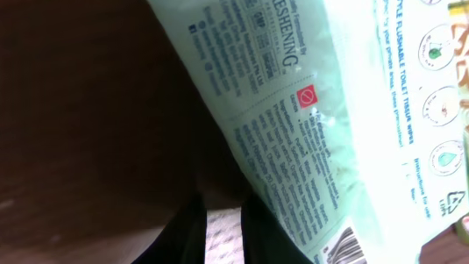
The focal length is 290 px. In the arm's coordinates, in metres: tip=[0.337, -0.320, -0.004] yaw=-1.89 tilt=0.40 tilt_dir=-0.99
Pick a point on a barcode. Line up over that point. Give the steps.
Barcode: at (351, 249)
Going straight down, the gripper lands at: (215, 201)
Error right in the image ≈ 0.043 m
Error up in the image ≈ -0.015 m
Image right, in the arm's axes = (cos(yaw), sin(yaw)) = (cos(-1.89), sin(-1.89)) = (-0.314, -0.949)
Image up, in the arm's axes = (-sin(yaw), cos(yaw)) = (0.949, -0.314)
Move = error right × image right + error up × image up = 0.043 × (-0.314, -0.949) + (-0.015) × (0.949, -0.314) = (-0.028, -0.036) m
New position = tip + move = (0.337, -0.320) + (-0.028, -0.036) = (0.309, -0.356) m
Distance to move = √((-0.028)² + (-0.036)²) = 0.046 m
Lined up already (within 0.02 m)? 0.046 ≥ 0.02, so no
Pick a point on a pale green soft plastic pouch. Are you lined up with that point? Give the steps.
Pale green soft plastic pouch: at (286, 67)
Going straight down, the gripper lands at: (215, 201)
Error right in the image ≈ 0.012 m
Error up in the image ≈ 0.046 m
Image right, in the arm's axes = (cos(yaw), sin(yaw)) = (cos(-1.89), sin(-1.89)) = (-0.314, -0.949)
Image up, in the arm's axes = (-sin(yaw), cos(yaw)) = (0.949, -0.314)
Move = error right × image right + error up × image up = 0.012 × (-0.314, -0.949) + 0.046 × (0.949, -0.314) = (0.040, -0.026) m
New position = tip + move = (0.337, -0.320) + (0.040, -0.026) = (0.377, -0.346) m
Distance to move = √(0.040² + (-0.026)²) = 0.048 m
Lined up (within 0.02 m)? 0.048 ≥ 0.02, so no
